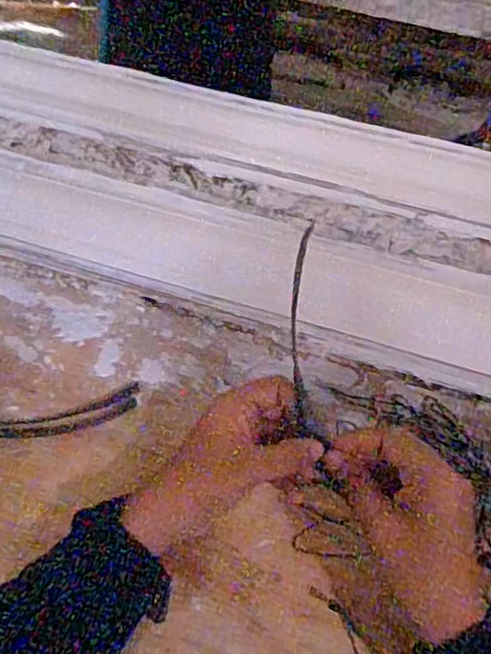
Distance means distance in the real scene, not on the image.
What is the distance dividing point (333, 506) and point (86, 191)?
1.245 feet

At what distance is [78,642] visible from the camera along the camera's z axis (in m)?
0.378

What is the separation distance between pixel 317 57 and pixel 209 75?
9.88 inches

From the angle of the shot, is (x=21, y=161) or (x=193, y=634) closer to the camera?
(x=193, y=634)

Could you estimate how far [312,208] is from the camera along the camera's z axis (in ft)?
2.037

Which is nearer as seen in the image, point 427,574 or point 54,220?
point 427,574

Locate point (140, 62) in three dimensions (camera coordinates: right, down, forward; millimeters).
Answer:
(-205, -519, 1086)

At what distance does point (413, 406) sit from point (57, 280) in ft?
1.122

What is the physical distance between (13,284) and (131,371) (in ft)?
0.486

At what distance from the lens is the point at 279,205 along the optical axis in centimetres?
62.4

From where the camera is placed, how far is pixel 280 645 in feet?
1.300

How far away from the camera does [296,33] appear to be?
1.186 meters

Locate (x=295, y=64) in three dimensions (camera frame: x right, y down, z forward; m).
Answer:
(0.110, -0.577, 1.213)

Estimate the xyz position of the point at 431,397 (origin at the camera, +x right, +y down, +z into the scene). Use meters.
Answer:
(0.162, 0.058, 0.517)

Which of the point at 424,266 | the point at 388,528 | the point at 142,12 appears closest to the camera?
the point at 388,528

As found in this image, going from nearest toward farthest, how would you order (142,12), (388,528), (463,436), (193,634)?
(193,634), (388,528), (463,436), (142,12)

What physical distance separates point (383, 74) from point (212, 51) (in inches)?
14.97

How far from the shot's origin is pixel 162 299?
21.88 inches

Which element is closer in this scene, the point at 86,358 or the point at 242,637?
the point at 242,637

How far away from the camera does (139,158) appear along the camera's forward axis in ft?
2.136

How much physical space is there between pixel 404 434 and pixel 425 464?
0.090 feet

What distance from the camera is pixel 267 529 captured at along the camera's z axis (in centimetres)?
43.4

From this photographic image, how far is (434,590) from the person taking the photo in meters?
0.420
